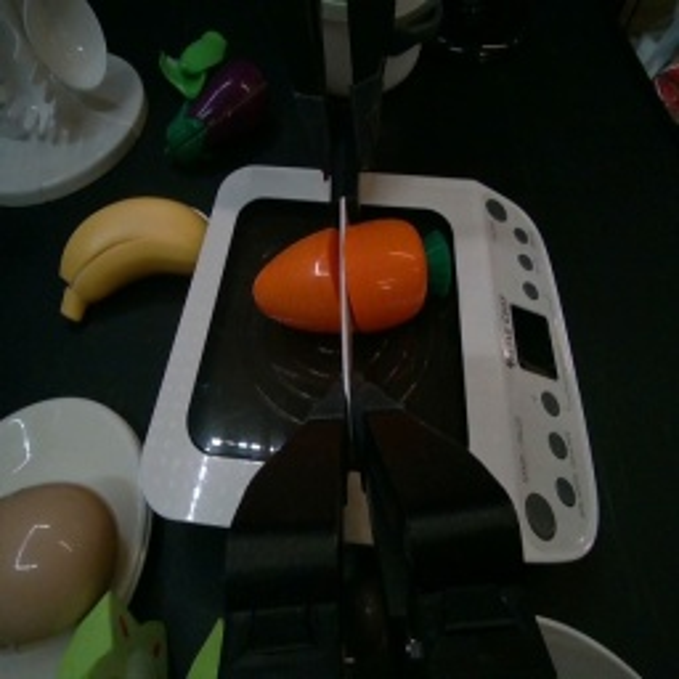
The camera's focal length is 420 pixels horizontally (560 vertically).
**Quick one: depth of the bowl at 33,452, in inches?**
around 7.8 inches

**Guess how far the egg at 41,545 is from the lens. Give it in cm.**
around 15.1 centimetres

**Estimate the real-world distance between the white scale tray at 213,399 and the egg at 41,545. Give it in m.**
around 0.074 metres

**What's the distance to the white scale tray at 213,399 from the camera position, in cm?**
around 19.0 centimetres

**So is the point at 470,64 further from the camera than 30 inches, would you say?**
no

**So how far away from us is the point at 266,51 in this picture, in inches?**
around 16.2 inches

